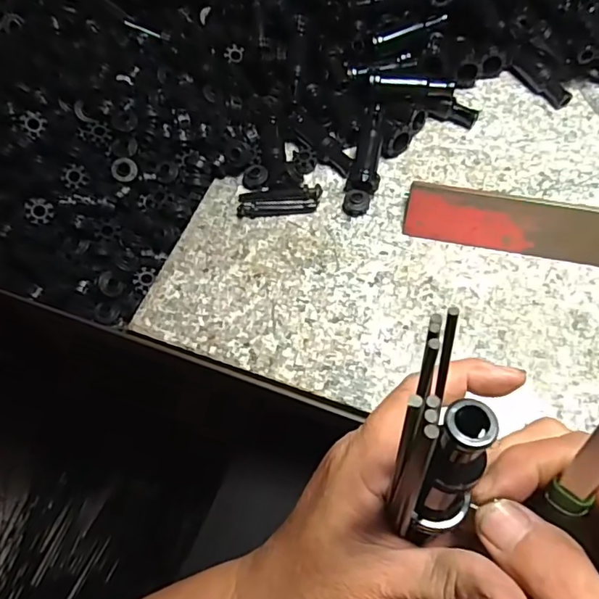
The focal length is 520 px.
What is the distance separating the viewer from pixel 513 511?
6.72 inches

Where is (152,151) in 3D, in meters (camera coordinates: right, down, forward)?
(-0.113, -0.115, 0.404)

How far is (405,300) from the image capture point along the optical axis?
34.6 centimetres

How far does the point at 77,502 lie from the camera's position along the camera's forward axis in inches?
42.49

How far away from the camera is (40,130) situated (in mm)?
396

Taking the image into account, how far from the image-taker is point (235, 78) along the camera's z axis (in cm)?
43.2

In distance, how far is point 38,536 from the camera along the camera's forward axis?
1.06 m

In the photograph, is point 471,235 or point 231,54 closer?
point 471,235

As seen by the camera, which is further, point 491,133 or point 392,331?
point 491,133

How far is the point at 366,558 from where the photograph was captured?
7.27 inches

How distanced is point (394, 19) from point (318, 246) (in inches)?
8.49

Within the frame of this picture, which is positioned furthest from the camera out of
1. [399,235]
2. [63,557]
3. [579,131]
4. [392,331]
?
[63,557]

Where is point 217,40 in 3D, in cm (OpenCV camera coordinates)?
(-7.0, -21.9, 44.2)

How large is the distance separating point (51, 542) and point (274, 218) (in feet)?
3.24

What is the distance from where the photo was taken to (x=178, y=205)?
1.262ft

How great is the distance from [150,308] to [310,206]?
13.7 cm

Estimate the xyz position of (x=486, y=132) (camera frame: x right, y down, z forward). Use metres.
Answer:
(0.148, -0.133, 0.415)

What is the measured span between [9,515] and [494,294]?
1.15 m

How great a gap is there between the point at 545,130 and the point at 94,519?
3.477ft

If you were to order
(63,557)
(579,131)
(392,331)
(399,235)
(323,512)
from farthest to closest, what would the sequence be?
(63,557) > (579,131) > (399,235) > (392,331) > (323,512)

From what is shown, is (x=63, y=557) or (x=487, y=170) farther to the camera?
(x=63, y=557)

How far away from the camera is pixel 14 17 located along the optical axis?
438mm

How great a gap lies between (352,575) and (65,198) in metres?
0.32
